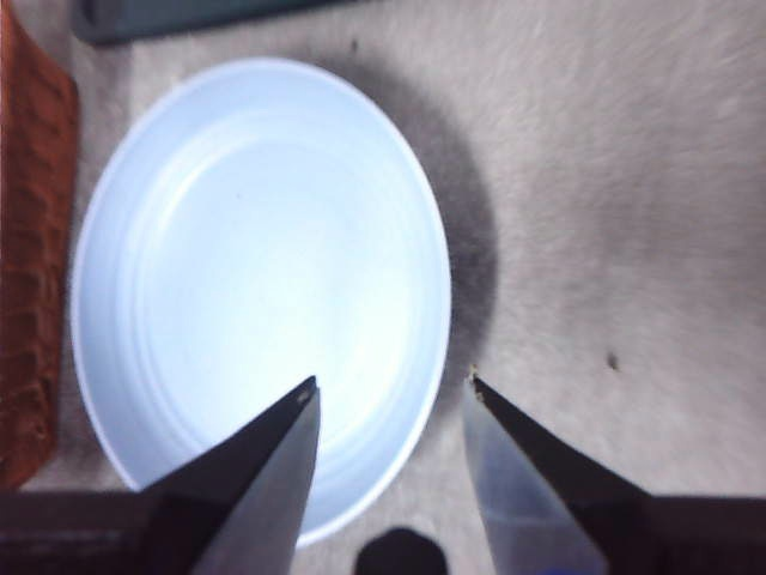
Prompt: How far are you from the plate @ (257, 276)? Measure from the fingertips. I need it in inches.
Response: roughly 5.5 inches

